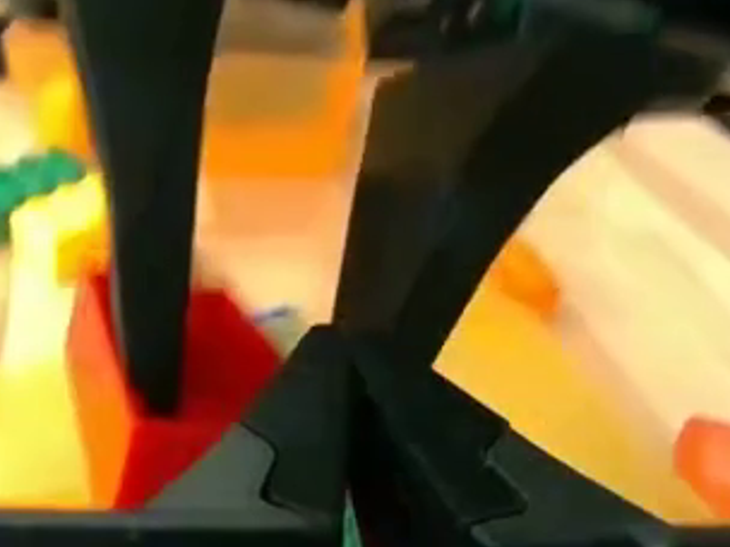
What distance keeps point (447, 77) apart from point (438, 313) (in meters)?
0.04

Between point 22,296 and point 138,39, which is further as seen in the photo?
point 22,296

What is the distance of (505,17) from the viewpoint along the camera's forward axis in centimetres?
11.8

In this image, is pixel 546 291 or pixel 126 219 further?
pixel 546 291

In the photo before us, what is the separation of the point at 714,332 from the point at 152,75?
30.6 centimetres

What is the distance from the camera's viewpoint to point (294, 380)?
86 mm

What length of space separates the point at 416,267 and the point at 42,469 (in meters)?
0.13

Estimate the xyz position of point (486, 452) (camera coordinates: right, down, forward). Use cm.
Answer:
(1.0, 1.6, 7.2)

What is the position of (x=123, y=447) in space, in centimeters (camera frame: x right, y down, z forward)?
(-3.4, 2.5, 10.8)

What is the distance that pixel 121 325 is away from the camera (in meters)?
0.11

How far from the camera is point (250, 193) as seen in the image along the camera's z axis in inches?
15.53

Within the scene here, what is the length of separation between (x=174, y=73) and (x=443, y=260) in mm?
48

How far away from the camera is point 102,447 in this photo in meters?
0.12

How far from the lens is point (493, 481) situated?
6.7 centimetres

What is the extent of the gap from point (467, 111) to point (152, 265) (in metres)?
0.05

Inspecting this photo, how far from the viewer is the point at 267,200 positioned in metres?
0.39

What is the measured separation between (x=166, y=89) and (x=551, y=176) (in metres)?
0.06

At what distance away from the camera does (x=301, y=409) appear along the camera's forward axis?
7.8cm

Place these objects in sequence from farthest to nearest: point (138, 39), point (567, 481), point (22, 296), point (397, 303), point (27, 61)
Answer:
point (27, 61)
point (22, 296)
point (397, 303)
point (138, 39)
point (567, 481)

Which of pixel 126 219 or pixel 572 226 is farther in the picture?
pixel 572 226

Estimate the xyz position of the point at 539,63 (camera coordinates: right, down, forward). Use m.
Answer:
(0.023, -0.028, 0.107)

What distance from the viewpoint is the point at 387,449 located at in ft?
0.26

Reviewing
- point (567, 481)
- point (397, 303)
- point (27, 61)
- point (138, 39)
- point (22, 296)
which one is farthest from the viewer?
point (27, 61)
